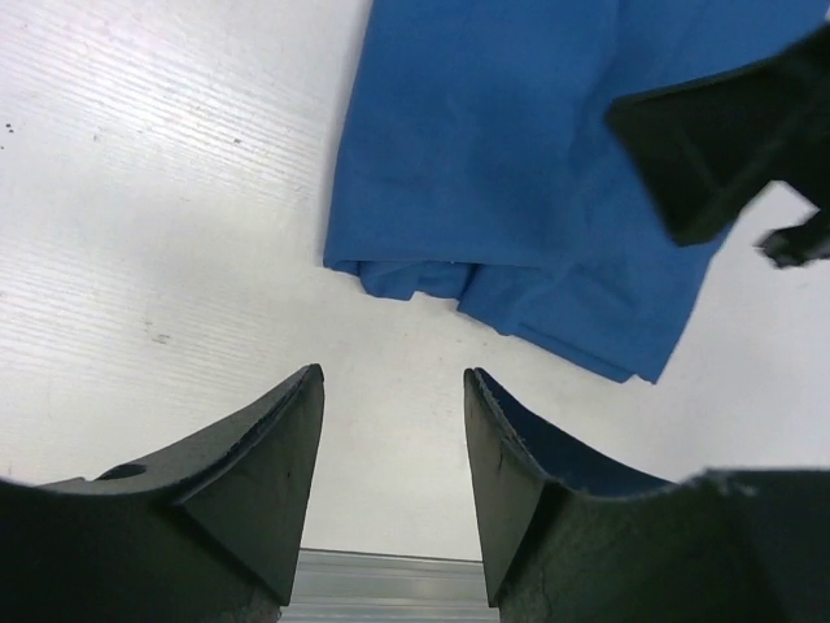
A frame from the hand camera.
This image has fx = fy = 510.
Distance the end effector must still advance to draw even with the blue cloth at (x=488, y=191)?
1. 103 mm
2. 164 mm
2.
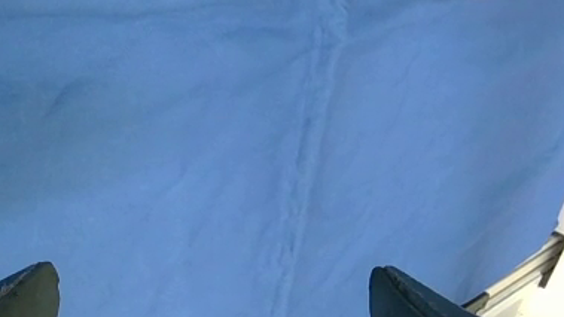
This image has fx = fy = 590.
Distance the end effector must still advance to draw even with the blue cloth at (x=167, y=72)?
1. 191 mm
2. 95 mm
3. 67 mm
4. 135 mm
4.
